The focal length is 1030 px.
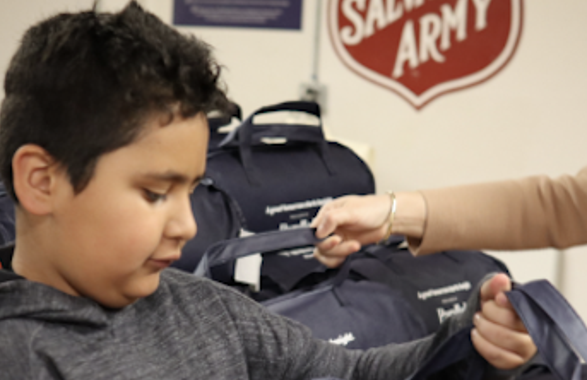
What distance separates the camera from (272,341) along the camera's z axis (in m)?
1.11

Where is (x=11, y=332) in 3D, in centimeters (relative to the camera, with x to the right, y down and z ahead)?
(-25, 13, 89)

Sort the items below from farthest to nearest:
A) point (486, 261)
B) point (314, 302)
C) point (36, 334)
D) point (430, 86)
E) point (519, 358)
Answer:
point (430, 86)
point (486, 261)
point (314, 302)
point (519, 358)
point (36, 334)

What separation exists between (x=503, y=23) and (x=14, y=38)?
88.5 inches

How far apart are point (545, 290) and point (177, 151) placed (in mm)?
389

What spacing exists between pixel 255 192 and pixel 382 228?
48 centimetres

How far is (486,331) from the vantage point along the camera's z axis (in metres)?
1.08

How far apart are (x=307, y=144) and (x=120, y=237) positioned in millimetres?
1414

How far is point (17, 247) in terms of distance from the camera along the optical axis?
990 millimetres

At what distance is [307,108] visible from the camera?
2176mm

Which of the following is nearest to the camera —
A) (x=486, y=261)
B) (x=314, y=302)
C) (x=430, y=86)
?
(x=314, y=302)

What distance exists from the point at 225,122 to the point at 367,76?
2106 mm

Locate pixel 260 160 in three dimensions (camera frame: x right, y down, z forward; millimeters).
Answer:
(-68, -62, 2154)

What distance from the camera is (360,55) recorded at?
14.4ft

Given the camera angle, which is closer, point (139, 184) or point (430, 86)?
point (139, 184)

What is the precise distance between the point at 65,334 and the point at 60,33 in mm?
272

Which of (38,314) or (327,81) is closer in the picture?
(38,314)

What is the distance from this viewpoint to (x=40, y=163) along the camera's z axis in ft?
3.02

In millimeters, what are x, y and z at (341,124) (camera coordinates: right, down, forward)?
(202, -279, 4437)

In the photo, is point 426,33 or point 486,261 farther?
point 426,33

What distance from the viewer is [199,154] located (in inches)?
37.2

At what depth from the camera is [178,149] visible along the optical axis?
92cm

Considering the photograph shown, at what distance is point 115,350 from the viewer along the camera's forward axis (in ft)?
3.09
